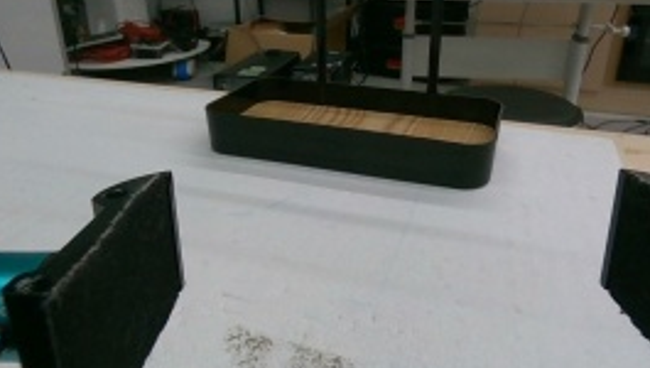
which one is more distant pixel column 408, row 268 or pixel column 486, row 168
Pixel column 486, row 168

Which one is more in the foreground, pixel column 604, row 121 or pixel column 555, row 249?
Pixel column 555, row 249

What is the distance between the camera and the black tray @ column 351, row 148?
Around 335 millimeters

